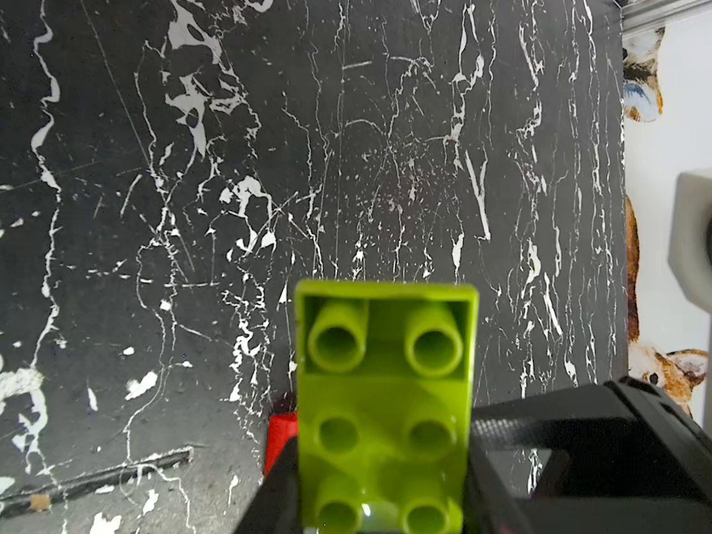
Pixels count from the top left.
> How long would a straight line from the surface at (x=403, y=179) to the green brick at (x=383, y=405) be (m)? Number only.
0.254
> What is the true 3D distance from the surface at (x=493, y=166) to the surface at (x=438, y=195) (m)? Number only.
0.086
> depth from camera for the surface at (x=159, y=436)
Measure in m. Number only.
0.226
